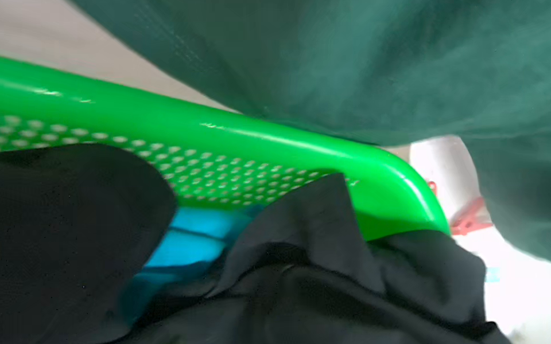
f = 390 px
**I want to know how far the green basket at (238, 135) is from the camera.**
19.2 centimeters.

**Point (190, 193) is it farther from camera than point (406, 318)? Yes or no?**
Yes.

**how much behind the black t-shirt at (327, 337) is point (387, 187)**
4.2 centimeters.

**Which has the lower depth value, point (365, 192) or point (467, 307)?**
Point (467, 307).

**Which one's nearer, point (225, 180) or point (78, 174)?**
Point (78, 174).

**how far between the green basket at (238, 135) and the black t-shirt at (327, 337)**
9.7 centimeters.

